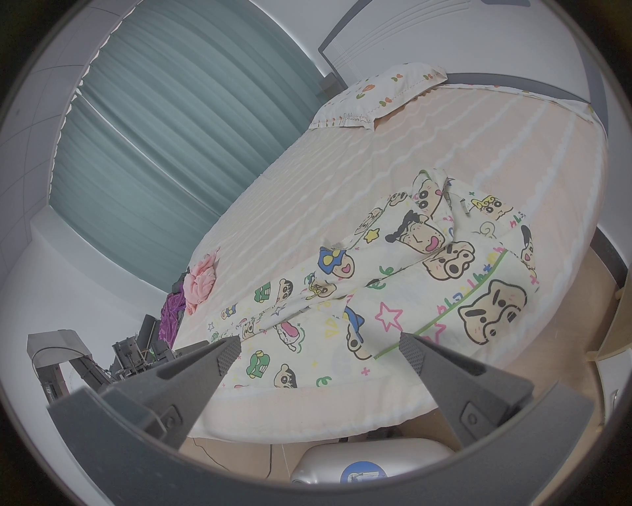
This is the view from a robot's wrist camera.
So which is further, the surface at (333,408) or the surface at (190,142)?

The surface at (190,142)

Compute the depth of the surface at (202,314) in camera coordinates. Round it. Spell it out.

Fifty centimetres

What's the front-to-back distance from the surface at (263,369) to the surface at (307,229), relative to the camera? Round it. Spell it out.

Fourteen centimetres

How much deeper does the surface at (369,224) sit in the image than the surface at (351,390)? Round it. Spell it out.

Eight centimetres

